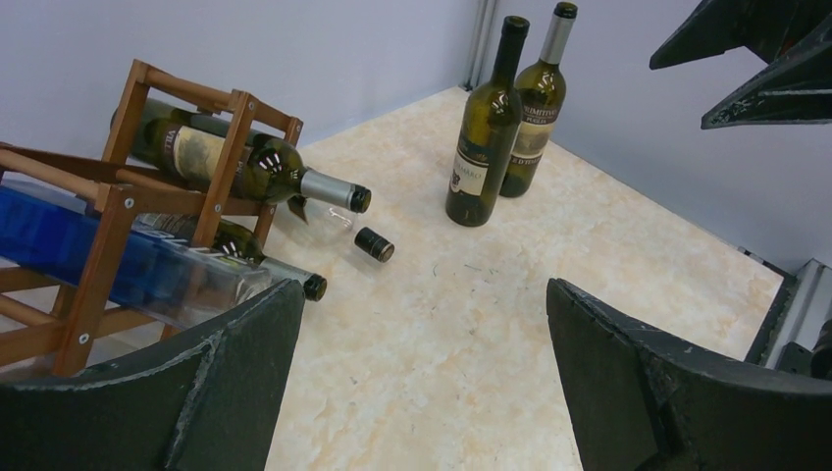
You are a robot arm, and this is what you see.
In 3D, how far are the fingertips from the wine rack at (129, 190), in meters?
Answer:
0.270
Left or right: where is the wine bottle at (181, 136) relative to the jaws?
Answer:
left
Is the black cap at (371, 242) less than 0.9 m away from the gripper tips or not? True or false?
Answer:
True
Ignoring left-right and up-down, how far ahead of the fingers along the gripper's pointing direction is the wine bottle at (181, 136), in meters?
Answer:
0.280
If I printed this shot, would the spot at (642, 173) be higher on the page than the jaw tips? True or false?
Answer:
True
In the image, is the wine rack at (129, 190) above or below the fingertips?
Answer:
Above
